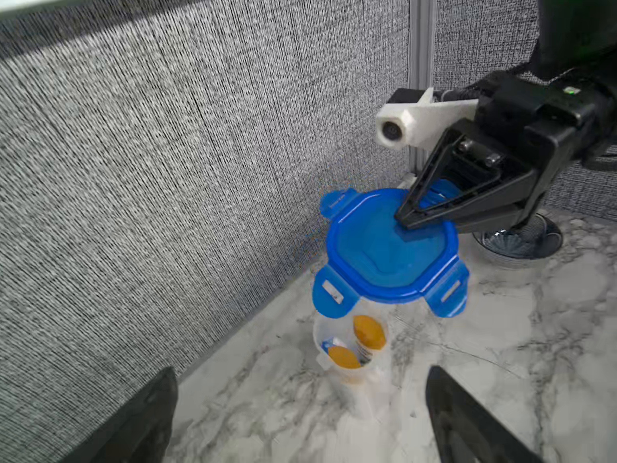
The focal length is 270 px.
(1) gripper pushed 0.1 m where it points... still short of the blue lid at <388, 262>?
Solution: no
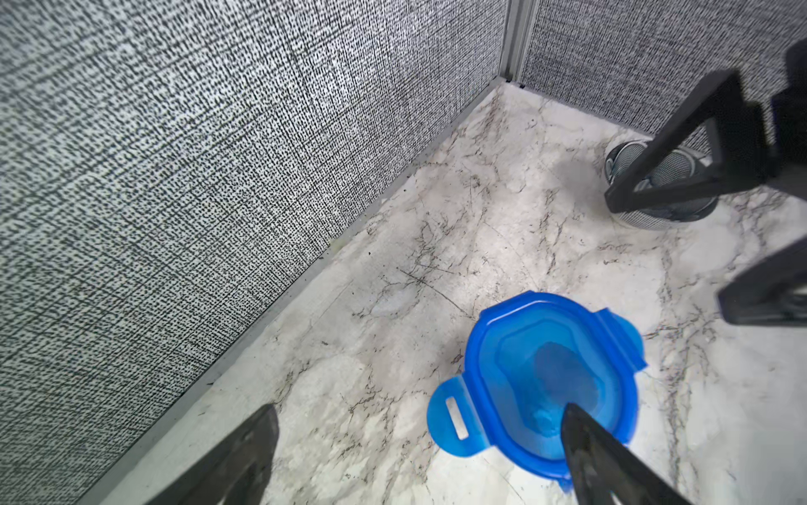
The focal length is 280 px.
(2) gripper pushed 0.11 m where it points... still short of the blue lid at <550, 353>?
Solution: no
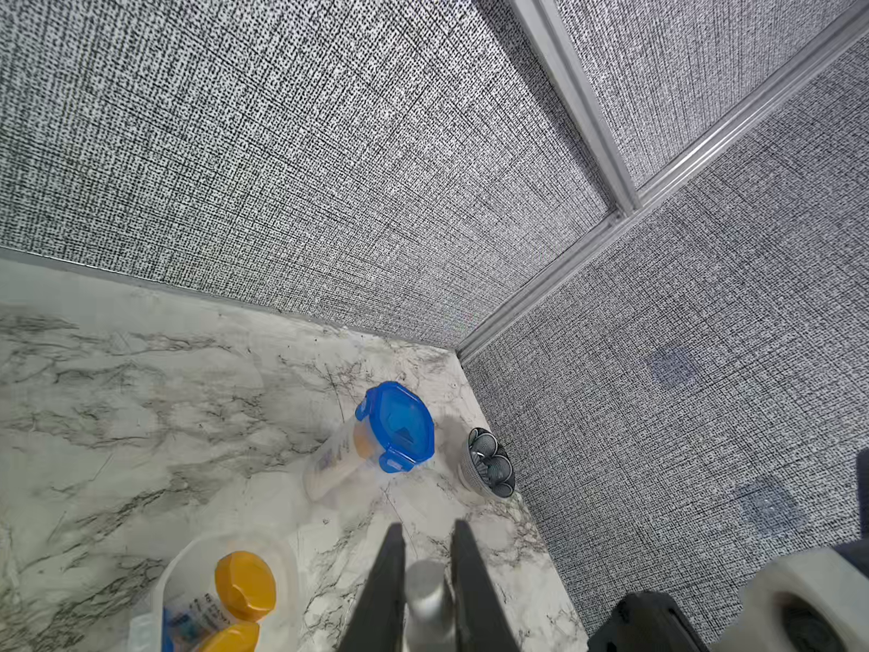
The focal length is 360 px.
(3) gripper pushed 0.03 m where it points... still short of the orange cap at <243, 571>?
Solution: yes
